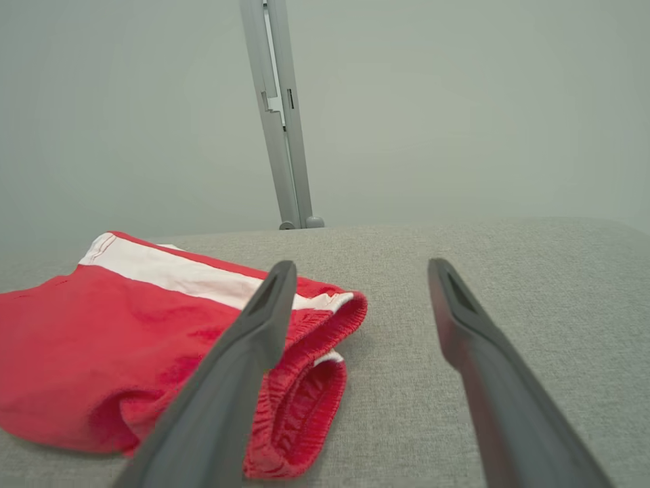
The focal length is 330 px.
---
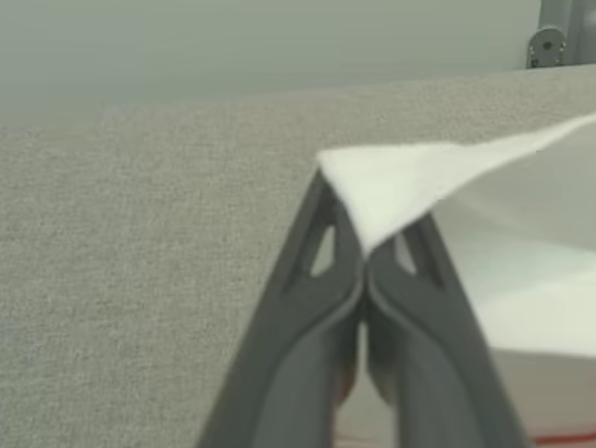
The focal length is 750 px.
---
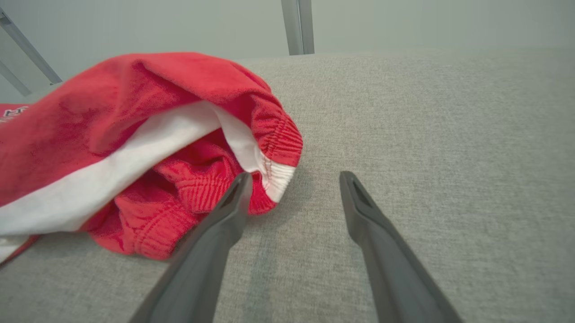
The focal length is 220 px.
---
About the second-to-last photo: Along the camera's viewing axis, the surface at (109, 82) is 27.6 in out.
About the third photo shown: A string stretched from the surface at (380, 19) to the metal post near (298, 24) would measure 7.6 in.
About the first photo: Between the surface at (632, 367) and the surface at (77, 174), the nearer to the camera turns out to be the surface at (632, 367).
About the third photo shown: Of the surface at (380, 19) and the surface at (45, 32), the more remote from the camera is the surface at (45, 32).
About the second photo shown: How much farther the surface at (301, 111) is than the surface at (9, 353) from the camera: 4.2 in.
